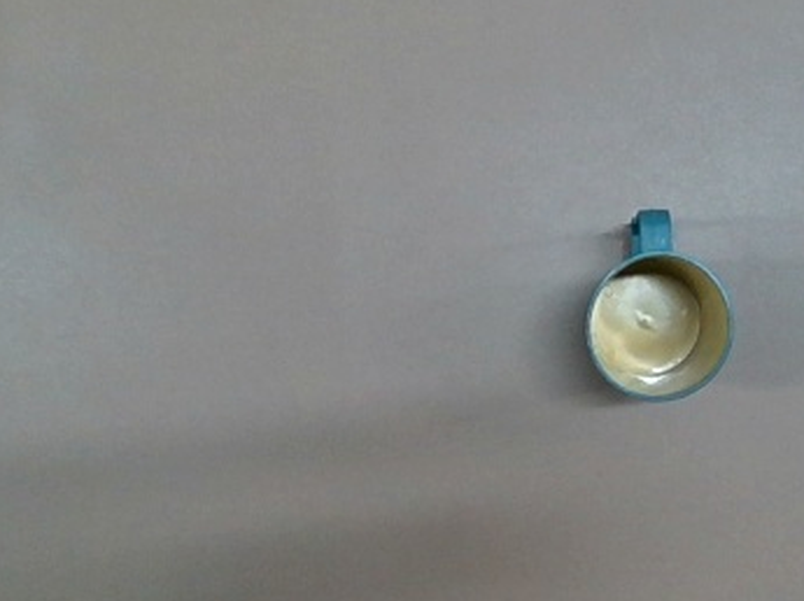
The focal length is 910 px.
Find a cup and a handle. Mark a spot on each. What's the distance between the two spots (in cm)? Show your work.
Cup: at (660, 327), depth ≈ 58.7 cm
Handle: at (649, 227), depth ≈ 53.6 cm
Difference across the image ≈ 6.0 cm
Depth difference = 58.7 - 53.6 = 5.1 cm
Total distance = √(difference across the image² + depth difference²) = √(6.0² + 5.1²) = 7.9 cm
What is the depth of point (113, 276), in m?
0.610
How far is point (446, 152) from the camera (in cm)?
58.9
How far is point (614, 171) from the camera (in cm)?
58.3
